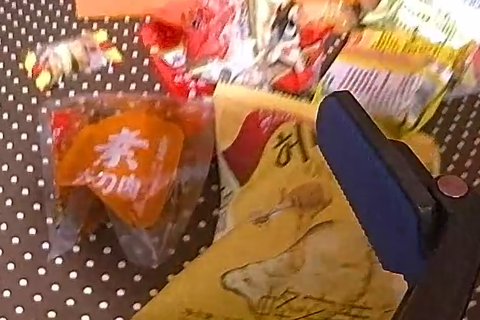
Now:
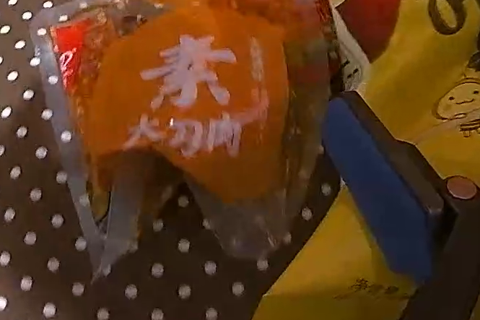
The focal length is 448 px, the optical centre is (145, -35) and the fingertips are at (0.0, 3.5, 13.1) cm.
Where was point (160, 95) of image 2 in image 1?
[100, 159]
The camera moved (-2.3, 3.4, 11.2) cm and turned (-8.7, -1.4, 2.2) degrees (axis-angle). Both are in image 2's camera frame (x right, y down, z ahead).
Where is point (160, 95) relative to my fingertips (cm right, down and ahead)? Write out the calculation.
Same point in image 1: (100, 159)
Lens distortion: too large to triangulate
Depth by eye ≈ 11.5 cm
Right of the camera = (x − centre x) × depth ÷ focal length = (160 − 145) × 11.5 ÷ 448 = 0.4 cm
Down from the camera = (y − centre y) × depth ÷ focal length = (95 − (-35)) × 11.5 ÷ 448 = 3.3 cm
Offset = (right, down, depth) − fingertips = (0.4, 3.3, 11.5) − (0.0, 3.5, 13.1) = (0.4, -0.2, -1.6) cm
Between the fingers? yes
